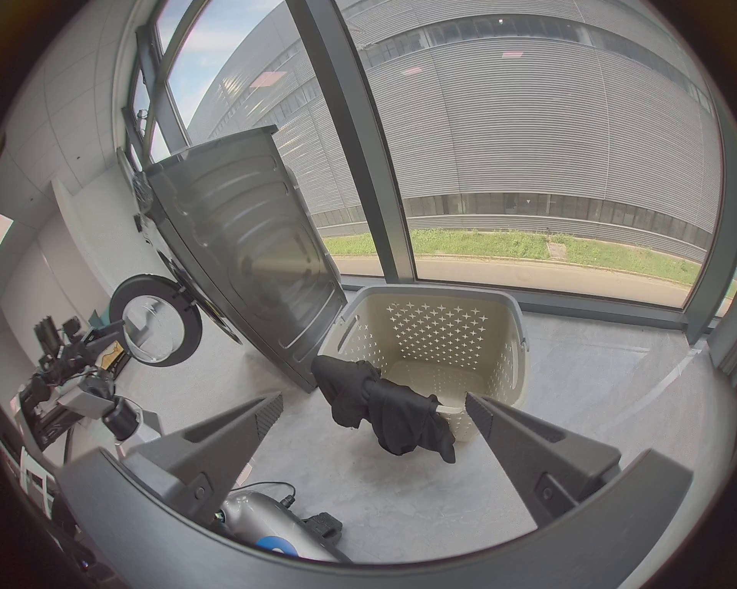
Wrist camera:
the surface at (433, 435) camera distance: 0.303 meters
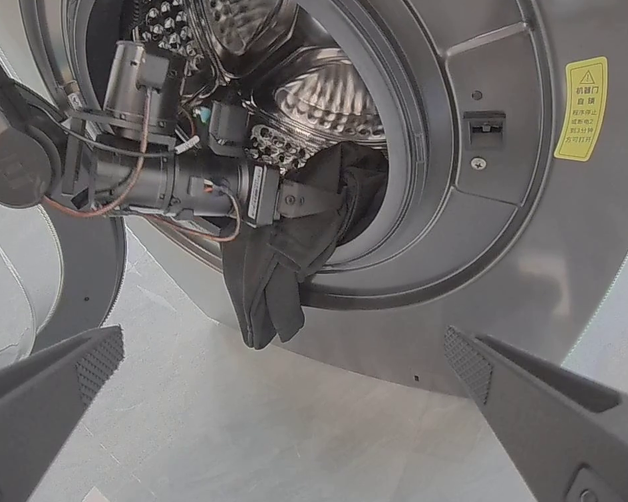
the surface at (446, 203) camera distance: 0.216 meters
